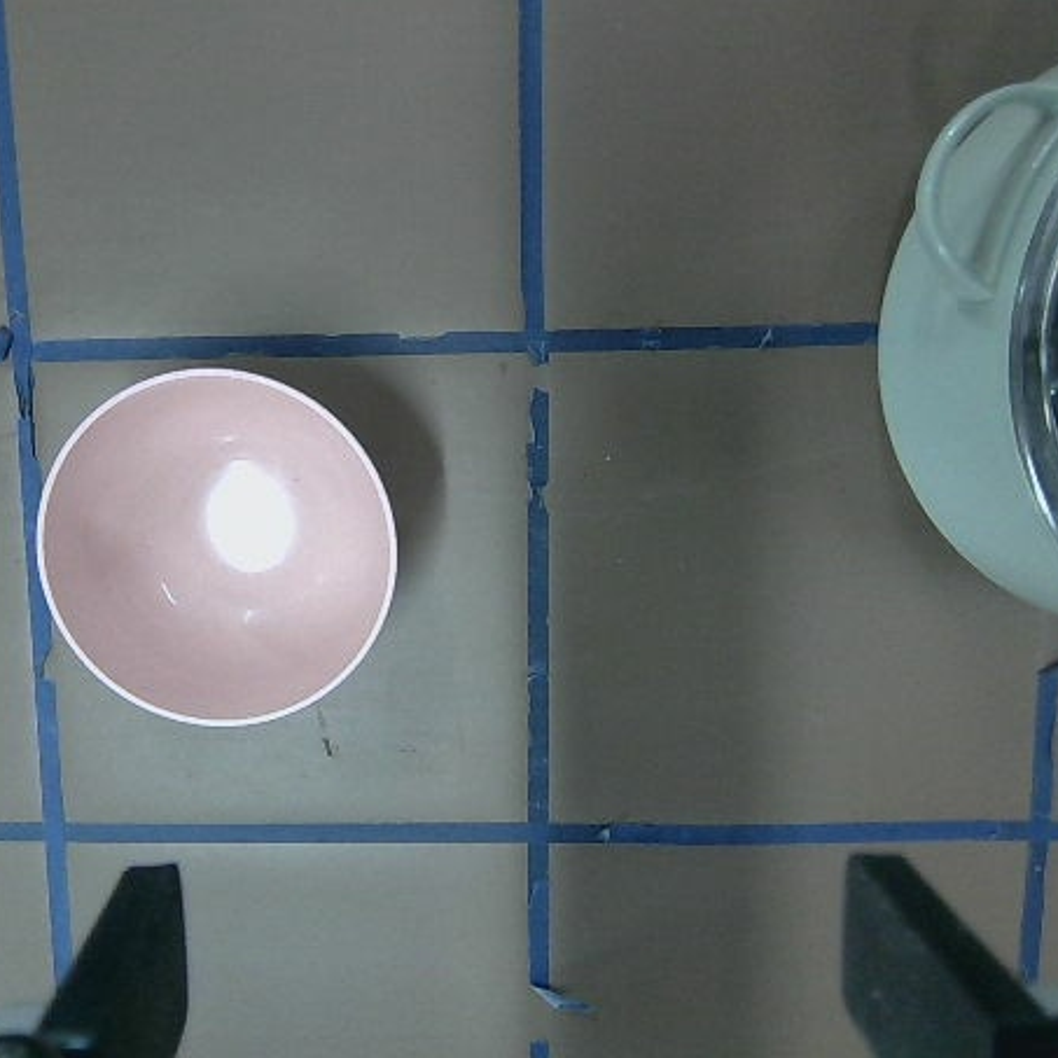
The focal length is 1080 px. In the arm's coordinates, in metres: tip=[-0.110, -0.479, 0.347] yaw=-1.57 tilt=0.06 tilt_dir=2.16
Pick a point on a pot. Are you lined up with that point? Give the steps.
Pot: pixel (979, 405)
Going straight down, the gripper lands at: (483, 522)
Offset right in the image: about 0.173 m
Offset up in the image: about 0.059 m
Image right, in the arm's axes = (cos(yaw), sin(yaw)) = (cos(-1.57), sin(-1.57)) = (0.001, -1.000)
Image up, in the arm's axes = (-sin(yaw), cos(yaw)) = (1.000, 0.001)
Move = offset right * image right + offset up * image up = 0.173 * (0.001, -1.000) + 0.059 * (1.000, 0.001) = (0.059, -0.173) m
Target = tip + move = (-0.110, -0.479) + (0.059, -0.173) = (-0.051, -0.652) m
Distance to move = sqrt(0.059^2 + (-0.173)^2) = 0.183 m
Lined up (within 0.02 m)? 0.183 >= 0.02, so no
